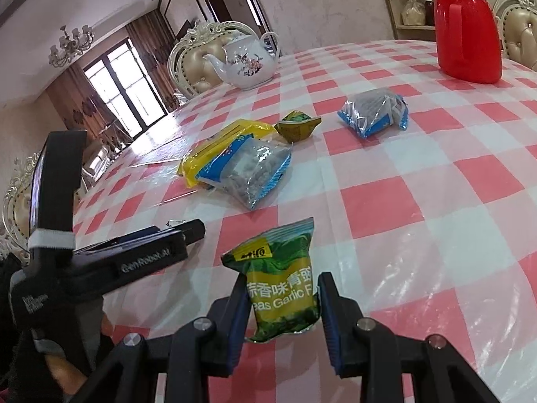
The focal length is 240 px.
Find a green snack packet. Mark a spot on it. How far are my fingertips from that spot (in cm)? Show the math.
Where the fingertips would meet: at (287, 284), depth: about 12.9 cm
Green snack packet: at (274, 261), depth: about 11.2 cm
Ahead = object depth - fingertip depth = 11.2 - 12.9 = -1.7 cm
Right of the fingertips: about -0.6 cm
Down from the fingertips: about -1.6 cm
Total distance = sqrt(ahead^2 + right^2 + down^2) = sqrt((-1.7)^2 + (-0.6)^2 + (-1.6)^2) = 2.4 cm
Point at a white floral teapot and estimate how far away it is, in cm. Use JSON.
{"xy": [248, 66], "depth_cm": 48.5}
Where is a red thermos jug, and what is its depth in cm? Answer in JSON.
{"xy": [457, 45], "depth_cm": 23.3}
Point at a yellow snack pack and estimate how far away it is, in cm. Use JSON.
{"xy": [211, 148], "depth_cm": 25.3}
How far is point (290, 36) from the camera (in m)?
1.28
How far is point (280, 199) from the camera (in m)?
0.22
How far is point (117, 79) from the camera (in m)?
3.30
